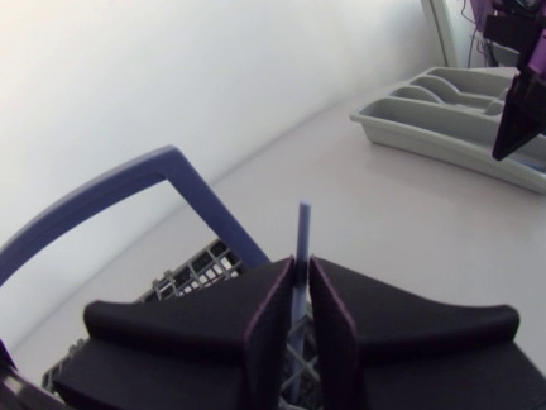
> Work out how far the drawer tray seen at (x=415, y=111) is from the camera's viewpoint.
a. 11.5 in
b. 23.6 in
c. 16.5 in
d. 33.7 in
c
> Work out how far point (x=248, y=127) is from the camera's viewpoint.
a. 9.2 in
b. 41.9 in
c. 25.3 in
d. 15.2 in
c
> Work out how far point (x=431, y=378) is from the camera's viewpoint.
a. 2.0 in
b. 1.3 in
b
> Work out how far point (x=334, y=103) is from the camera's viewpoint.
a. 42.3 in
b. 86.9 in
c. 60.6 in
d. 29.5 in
d
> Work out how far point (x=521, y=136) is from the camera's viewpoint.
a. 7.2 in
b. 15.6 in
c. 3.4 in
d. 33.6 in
a
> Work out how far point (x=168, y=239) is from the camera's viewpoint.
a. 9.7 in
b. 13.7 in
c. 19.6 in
c
